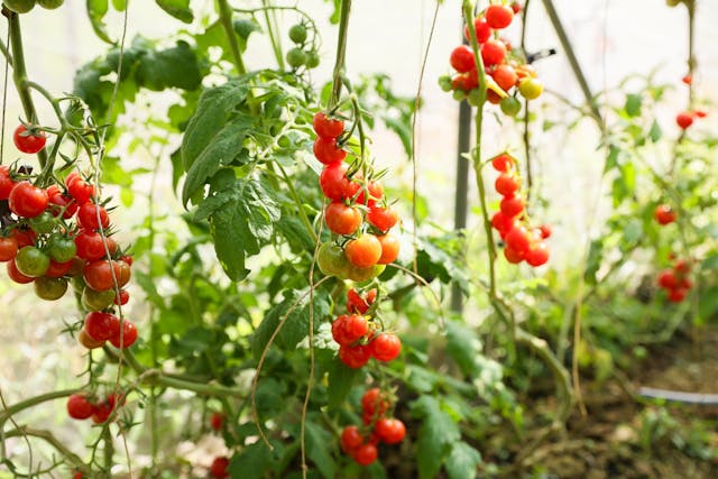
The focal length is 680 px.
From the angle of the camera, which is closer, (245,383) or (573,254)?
(245,383)

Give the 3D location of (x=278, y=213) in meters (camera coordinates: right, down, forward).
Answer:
(-0.09, -0.03, 0.77)

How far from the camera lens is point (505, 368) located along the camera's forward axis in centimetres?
187

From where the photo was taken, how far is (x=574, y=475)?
1612 mm

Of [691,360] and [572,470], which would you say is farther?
[691,360]

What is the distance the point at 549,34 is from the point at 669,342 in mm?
1091

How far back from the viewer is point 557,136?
2.47 m

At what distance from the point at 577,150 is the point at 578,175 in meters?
0.15

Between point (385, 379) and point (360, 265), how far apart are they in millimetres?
473

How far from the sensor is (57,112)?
0.73 metres

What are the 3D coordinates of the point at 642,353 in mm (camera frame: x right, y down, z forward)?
(855, 345, 2049)

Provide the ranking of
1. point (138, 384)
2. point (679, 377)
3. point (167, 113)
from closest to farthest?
point (138, 384)
point (167, 113)
point (679, 377)

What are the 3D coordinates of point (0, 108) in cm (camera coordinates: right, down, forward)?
(-109, -40, 207)

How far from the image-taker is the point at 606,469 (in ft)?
5.36

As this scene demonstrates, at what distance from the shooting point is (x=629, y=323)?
2217mm

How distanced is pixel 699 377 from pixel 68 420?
1.84 meters

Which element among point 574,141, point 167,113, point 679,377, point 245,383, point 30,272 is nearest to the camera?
point 30,272

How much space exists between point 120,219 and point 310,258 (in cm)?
136

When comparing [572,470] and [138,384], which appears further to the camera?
[572,470]

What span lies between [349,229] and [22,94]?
43cm

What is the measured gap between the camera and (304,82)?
1041 mm

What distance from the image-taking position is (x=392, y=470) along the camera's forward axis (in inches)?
62.3

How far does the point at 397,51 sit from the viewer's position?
2.35m
